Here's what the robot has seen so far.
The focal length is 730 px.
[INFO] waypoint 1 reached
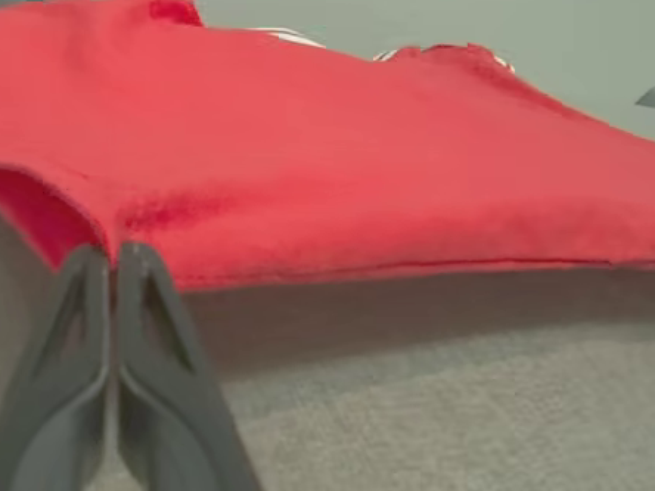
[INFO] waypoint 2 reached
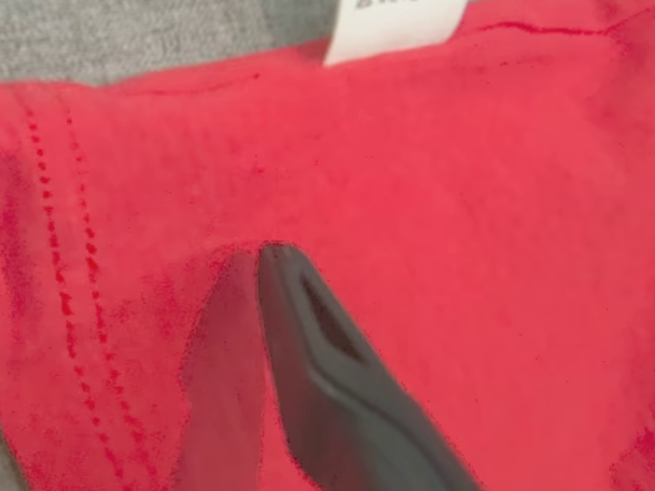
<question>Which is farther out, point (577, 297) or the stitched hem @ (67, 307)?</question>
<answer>point (577, 297)</answer>
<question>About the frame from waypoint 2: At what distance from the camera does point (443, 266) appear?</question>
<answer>About 14.2 cm.</answer>
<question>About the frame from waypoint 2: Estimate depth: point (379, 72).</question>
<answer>It's about 13.5 cm away.</answer>
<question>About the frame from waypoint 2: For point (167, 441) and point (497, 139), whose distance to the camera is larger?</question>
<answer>Point (497, 139) is farther.</answer>
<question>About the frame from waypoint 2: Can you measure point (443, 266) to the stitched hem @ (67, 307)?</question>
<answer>The distance is about 7.2 cm.</answer>
